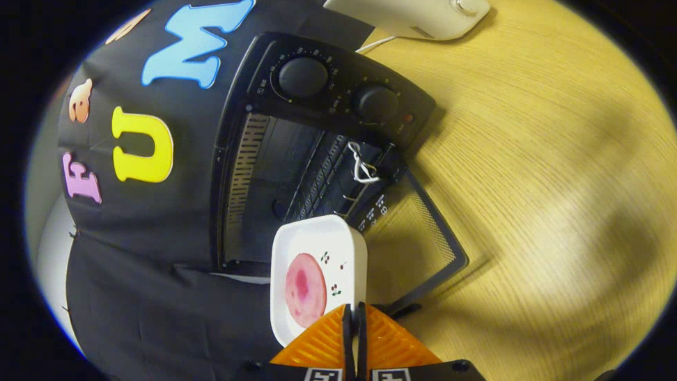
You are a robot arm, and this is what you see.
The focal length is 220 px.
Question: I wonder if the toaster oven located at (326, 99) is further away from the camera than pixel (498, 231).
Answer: Yes

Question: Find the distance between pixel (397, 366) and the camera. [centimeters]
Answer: 6.1 centimeters

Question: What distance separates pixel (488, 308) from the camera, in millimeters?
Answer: 112 millimeters

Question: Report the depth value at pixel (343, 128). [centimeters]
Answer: 18.5 centimeters

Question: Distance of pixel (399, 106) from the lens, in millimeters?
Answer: 181 millimeters

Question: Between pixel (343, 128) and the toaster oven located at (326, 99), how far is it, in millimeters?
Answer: 35 millimeters

